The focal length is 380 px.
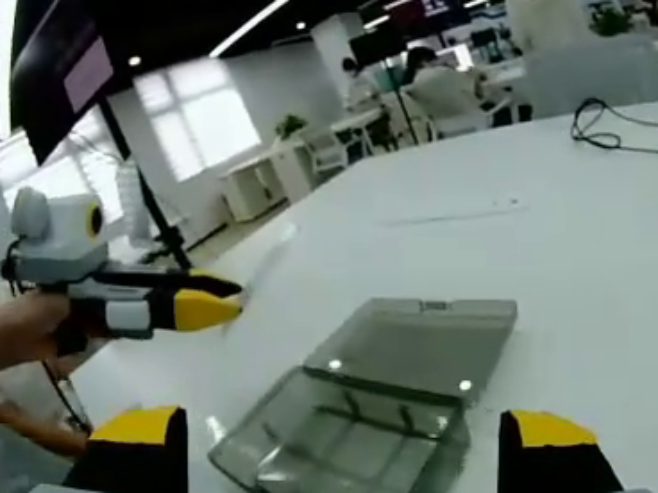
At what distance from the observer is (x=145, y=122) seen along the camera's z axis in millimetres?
4580

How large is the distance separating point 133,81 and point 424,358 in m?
5.57

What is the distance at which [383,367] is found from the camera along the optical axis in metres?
0.30

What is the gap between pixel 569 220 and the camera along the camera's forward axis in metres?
0.42

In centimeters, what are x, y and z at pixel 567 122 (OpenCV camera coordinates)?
(62.0, -32.7, 80.8)

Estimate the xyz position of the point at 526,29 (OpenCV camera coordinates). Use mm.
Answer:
(1166, -1305, 1765)

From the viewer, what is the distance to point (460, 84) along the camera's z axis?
1972mm

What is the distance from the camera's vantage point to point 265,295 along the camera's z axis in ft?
2.05

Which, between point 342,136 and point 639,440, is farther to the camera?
point 342,136

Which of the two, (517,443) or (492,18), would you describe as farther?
(492,18)

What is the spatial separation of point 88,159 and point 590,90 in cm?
511.6

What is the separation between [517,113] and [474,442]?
7.414ft

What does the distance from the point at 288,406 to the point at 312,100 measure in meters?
6.37

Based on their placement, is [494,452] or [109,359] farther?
[109,359]

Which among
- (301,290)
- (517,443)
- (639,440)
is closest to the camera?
(517,443)

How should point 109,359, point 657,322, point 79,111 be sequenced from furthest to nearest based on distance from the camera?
point 79,111 → point 109,359 → point 657,322

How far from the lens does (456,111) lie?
81.19 inches

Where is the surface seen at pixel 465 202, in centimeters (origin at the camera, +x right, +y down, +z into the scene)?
(23.6, -7.6, 62.4)

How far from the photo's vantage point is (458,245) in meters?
0.50

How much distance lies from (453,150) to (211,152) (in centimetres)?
473.4

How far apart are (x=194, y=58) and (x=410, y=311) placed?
5951mm

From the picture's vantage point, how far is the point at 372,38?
11.420 feet

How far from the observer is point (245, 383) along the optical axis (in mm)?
413
